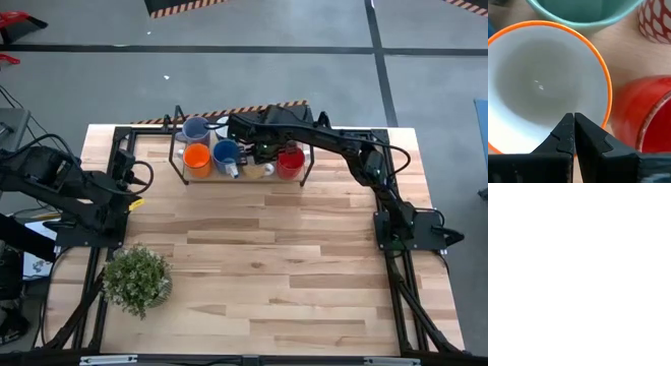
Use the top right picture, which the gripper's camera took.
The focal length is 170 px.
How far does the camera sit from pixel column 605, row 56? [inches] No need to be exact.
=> 8 in
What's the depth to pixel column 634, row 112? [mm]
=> 120 mm
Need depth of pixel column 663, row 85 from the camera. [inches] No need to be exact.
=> 5 in
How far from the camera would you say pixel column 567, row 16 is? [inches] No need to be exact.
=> 7 in
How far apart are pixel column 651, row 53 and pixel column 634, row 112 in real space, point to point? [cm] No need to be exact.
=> 12 cm
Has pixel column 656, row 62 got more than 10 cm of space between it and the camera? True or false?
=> true
